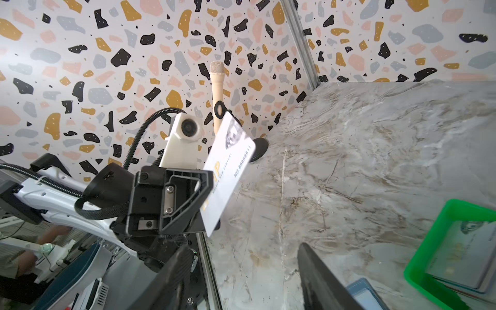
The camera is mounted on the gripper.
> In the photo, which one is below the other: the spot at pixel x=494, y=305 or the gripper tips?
the spot at pixel x=494, y=305
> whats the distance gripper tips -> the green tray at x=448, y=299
roughly 30.0 centimeters
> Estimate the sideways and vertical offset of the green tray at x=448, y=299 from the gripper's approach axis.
right 25.0 centimeters, down 15.7 centimeters
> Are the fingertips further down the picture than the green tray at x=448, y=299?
no
